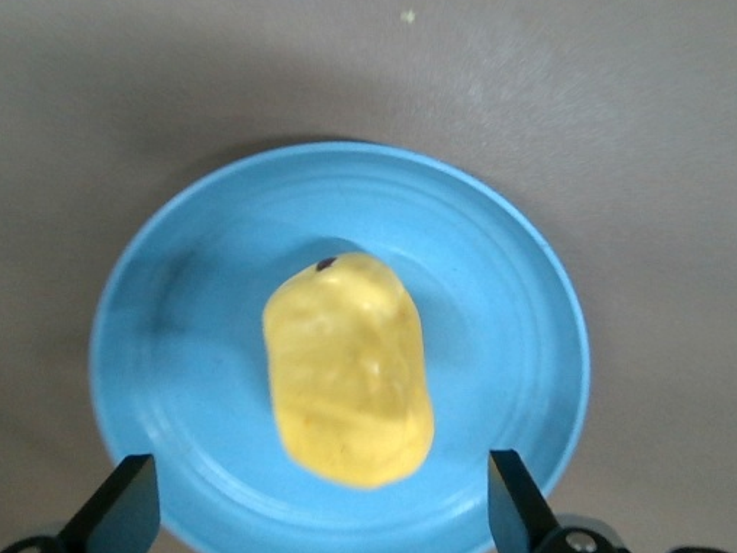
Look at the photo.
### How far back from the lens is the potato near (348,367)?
About 7.6 in from the camera.

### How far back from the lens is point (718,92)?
About 8.3 in from the camera.

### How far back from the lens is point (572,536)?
About 4.3 in from the camera.

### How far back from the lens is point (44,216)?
About 8.8 in from the camera.

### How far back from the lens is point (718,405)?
About 9.8 in from the camera.

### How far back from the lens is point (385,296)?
About 7.9 in from the camera.

